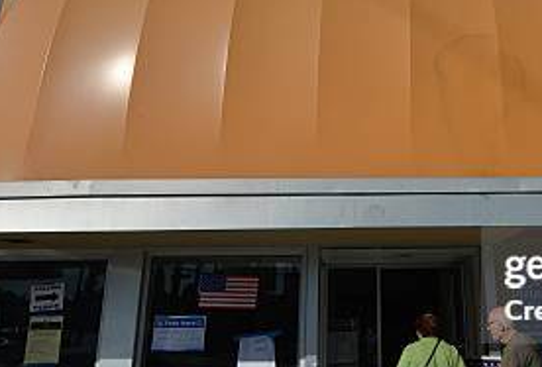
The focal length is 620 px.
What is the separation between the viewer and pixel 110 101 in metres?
5.74

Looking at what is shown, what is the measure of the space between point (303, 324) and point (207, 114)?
221cm

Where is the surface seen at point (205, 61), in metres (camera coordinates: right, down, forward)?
(-0.57, -1.09, 5.68)

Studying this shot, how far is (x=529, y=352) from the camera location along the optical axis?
4.81 m

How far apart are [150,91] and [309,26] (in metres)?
1.53

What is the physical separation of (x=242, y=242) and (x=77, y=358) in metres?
1.92

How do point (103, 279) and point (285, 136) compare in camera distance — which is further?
point (103, 279)

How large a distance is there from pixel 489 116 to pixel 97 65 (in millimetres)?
3537

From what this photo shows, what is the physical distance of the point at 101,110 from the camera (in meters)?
5.73

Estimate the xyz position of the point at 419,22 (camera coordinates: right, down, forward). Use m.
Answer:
(1.37, -1.49, 5.58)

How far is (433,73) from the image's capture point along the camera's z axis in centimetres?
536

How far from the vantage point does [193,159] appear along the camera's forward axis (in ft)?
17.8

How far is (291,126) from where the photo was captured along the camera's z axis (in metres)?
5.37

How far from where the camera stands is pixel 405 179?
479cm

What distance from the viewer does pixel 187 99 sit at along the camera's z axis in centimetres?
561

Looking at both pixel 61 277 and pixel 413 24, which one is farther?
pixel 61 277

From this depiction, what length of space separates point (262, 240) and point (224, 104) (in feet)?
4.63

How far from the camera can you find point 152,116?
18.4 ft

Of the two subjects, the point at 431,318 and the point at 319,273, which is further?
the point at 319,273

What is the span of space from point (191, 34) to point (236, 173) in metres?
1.45

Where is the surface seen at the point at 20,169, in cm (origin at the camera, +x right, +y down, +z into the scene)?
(-208, -13, 571)
